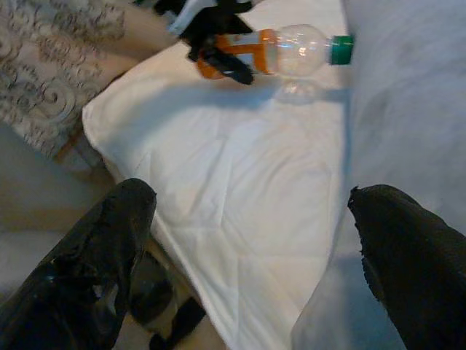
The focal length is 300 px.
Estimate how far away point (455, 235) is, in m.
0.07
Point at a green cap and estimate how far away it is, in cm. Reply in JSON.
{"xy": [340, 49], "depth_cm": 28.7}
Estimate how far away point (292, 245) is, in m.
0.26
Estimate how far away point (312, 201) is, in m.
0.27
